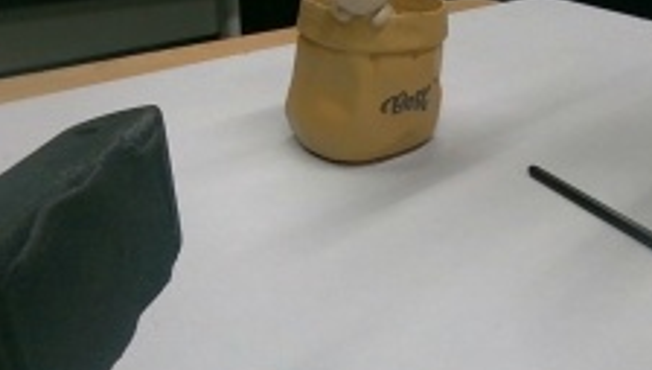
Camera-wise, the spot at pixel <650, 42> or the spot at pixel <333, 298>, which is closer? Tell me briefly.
It's the spot at pixel <333, 298>.
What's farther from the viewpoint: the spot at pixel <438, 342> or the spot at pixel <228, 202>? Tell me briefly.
The spot at pixel <228, 202> lies farther out.
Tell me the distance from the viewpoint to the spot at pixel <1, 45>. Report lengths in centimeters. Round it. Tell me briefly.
Approximately 167 cm.
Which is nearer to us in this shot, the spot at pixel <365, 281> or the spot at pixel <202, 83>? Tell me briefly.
The spot at pixel <365, 281> is closer to the camera.
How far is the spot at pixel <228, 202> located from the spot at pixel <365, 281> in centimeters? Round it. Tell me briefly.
The distance is about 8 cm.
